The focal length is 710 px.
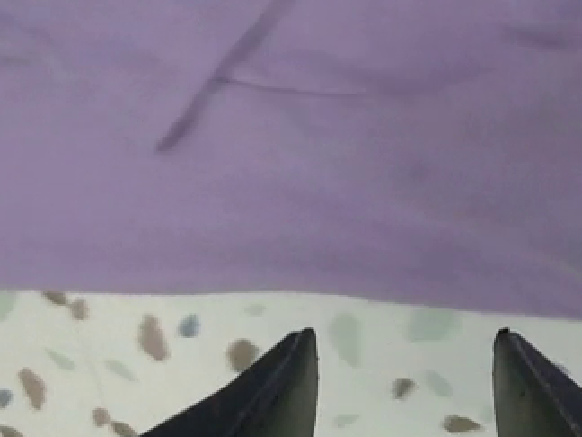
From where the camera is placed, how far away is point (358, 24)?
0.221m

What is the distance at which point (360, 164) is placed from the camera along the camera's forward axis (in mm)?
235

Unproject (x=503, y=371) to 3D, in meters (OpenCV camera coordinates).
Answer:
(0.040, 0.029, 0.127)

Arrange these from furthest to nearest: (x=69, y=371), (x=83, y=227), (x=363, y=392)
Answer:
(x=69, y=371)
(x=83, y=227)
(x=363, y=392)

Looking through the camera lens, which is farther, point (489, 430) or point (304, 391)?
point (489, 430)

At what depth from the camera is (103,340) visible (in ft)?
0.992

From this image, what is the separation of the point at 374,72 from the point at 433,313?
84 millimetres

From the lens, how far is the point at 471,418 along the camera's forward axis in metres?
0.248

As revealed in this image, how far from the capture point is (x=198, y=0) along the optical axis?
0.785ft

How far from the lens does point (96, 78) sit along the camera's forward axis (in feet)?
0.863

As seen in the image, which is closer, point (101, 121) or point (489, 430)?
point (489, 430)

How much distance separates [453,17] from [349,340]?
11.9cm

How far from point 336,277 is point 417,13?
0.094 m

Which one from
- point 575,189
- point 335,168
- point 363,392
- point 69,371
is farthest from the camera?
point 69,371

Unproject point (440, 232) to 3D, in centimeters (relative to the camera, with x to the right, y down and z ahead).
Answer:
(5.0, 0.5, 23.1)

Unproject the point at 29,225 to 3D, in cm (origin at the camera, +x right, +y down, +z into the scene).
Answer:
(-10.1, 0.3, 29.7)

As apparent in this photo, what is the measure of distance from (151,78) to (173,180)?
36 mm

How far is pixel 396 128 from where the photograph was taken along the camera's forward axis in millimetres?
226

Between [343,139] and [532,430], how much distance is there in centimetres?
14.9

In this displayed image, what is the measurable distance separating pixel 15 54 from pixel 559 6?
18.9 centimetres

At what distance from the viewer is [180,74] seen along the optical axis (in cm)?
25.0

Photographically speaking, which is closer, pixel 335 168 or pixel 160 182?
pixel 335 168

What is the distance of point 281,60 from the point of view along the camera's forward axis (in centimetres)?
23.4
